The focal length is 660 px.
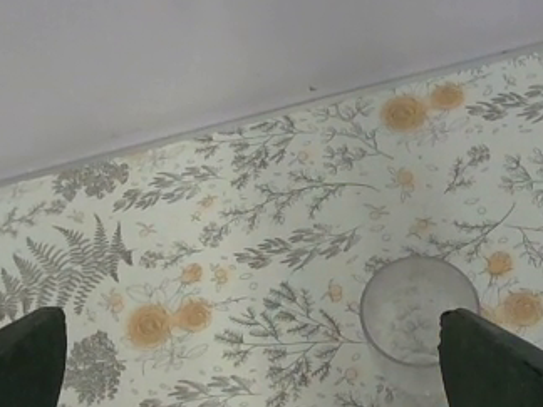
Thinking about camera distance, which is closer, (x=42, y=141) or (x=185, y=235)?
(x=185, y=235)

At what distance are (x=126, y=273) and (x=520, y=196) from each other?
34.1 cm

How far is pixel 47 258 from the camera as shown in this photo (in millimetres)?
611

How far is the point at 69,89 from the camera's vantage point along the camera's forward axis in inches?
22.78

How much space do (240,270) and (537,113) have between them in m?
0.29

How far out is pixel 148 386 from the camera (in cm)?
53.0

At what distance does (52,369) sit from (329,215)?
0.44m

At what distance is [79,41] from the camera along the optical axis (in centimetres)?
53.1

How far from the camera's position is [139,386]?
1.745 feet

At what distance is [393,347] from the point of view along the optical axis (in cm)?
28.9

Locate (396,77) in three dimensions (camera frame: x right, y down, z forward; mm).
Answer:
(114, -115, 615)

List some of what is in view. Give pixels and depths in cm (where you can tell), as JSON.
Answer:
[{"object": "clear glass", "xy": [418, 319]}, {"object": "floral worktop", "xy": [215, 170], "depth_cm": 61.4}]

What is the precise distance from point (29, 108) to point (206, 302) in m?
0.24

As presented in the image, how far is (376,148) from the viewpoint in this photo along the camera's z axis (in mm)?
586

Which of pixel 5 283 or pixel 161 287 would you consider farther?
pixel 5 283

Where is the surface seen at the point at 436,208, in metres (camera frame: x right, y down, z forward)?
(0.136, 0.005, 0.546)

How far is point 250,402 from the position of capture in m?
0.51
